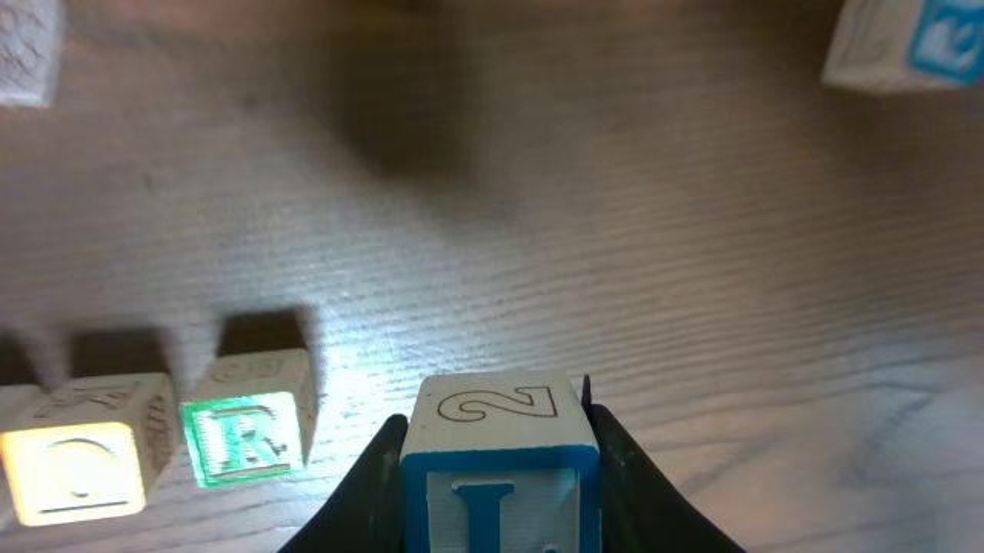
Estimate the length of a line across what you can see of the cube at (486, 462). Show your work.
Physical size ≈ 2.9 cm
Edges: (402, 462), (598, 462)
Size in the image = 598 - 402 = 196 px
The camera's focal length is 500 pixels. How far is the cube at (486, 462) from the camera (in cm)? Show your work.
Distance from the camera = focal length × physical size / size in the image = 500 × 2.9 / 196 = 7.4 cm
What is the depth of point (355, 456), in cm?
18.3
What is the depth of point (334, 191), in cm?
15.8
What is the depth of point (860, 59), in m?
0.166
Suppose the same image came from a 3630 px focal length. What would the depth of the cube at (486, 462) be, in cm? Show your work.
Distance from the camera = focal length × physical size / size in the image = 3630 × 2.9 / 196 = 53.7 cm
